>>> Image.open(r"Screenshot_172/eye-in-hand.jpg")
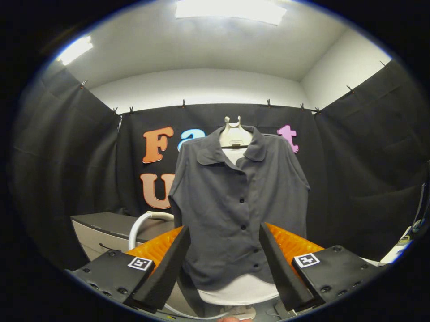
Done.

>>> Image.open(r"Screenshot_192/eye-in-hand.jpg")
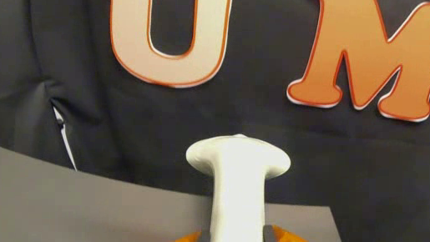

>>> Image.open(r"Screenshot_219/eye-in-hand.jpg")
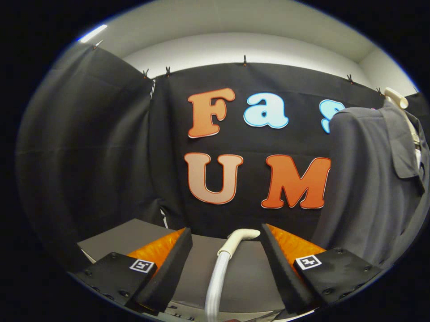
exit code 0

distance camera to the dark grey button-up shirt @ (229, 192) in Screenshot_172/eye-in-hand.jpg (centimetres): 45.6
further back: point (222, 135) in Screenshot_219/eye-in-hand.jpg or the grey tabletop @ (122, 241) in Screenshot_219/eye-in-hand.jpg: point (222, 135) in Screenshot_219/eye-in-hand.jpg
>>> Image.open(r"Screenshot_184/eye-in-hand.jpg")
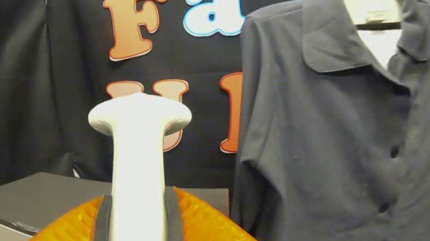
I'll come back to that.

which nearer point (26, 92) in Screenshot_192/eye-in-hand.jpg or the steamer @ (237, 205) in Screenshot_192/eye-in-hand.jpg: steamer @ (237, 205) in Screenshot_192/eye-in-hand.jpg
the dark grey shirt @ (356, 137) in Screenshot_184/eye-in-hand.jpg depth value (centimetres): 34.0
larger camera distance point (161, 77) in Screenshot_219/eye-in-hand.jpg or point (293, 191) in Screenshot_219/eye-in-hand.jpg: point (161, 77) in Screenshot_219/eye-in-hand.jpg
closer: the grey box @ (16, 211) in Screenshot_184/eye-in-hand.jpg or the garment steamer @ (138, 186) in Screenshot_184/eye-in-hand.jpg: garment steamer
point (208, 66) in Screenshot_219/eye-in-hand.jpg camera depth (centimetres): 89.3
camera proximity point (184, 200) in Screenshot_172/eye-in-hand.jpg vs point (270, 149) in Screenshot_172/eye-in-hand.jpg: point (184, 200) in Screenshot_172/eye-in-hand.jpg
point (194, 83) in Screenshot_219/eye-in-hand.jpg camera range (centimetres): 91.1
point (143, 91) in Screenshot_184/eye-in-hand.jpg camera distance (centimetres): 103.5
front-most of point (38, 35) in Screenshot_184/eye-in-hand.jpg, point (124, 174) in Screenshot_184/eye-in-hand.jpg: point (124, 174) in Screenshot_184/eye-in-hand.jpg
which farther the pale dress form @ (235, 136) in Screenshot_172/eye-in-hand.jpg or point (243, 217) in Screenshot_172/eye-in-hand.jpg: pale dress form @ (235, 136) in Screenshot_172/eye-in-hand.jpg
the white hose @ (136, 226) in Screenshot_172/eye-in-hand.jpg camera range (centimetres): 43.3
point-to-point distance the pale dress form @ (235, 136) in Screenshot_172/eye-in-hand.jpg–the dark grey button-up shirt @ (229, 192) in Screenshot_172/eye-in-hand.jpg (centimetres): 24.1
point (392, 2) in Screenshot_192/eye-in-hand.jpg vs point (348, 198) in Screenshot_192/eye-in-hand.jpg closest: point (392, 2) in Screenshot_192/eye-in-hand.jpg
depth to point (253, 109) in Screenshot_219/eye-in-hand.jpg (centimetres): 79.3
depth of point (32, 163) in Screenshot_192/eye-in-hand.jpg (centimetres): 28.3
